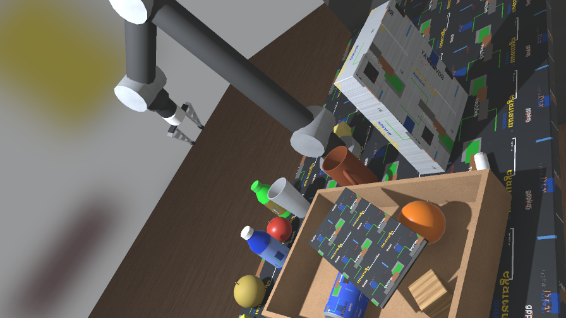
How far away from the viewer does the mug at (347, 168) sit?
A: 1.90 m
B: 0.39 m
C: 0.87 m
C
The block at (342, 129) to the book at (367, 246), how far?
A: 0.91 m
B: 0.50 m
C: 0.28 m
B
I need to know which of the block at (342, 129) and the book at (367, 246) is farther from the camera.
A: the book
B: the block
B
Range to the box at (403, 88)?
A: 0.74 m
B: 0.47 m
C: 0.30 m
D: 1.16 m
A
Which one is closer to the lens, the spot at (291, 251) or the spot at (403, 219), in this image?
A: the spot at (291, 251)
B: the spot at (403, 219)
B
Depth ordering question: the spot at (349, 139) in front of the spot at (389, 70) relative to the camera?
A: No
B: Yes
A
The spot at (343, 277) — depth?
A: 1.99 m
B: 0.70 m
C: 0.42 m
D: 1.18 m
B
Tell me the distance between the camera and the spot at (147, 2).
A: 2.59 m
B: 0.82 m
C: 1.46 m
B
